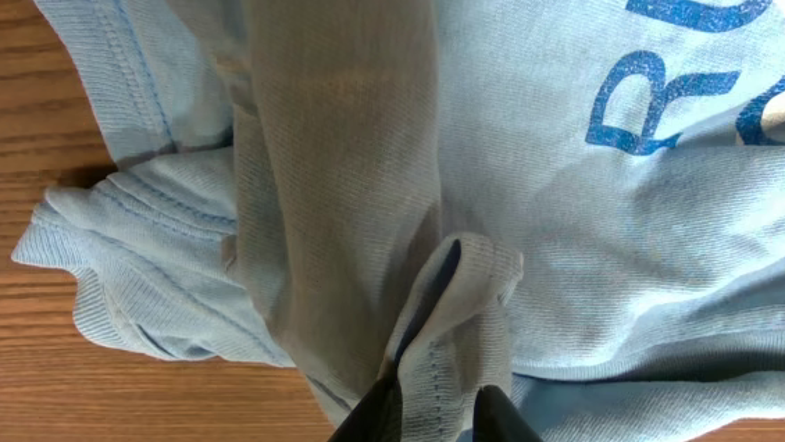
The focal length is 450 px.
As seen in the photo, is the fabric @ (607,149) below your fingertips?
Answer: No.
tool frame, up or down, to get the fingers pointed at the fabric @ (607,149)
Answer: Up.
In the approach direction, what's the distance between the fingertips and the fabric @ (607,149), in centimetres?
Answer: Roughly 5.8 centimetres.
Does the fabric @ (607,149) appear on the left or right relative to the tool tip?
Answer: Right.
